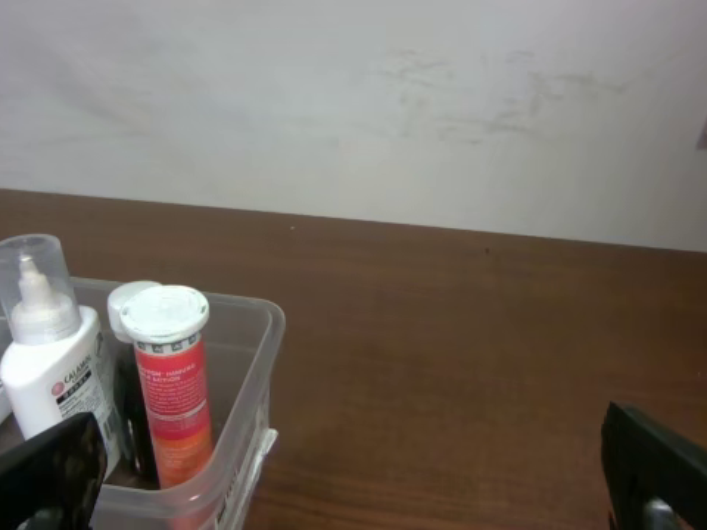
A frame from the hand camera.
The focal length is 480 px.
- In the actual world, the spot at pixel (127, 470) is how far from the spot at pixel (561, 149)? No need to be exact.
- 21 inches
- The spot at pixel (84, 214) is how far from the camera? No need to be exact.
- 24 inches
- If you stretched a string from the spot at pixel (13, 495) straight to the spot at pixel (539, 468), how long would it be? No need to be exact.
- 12 inches
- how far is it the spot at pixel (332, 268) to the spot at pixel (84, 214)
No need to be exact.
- 14 inches
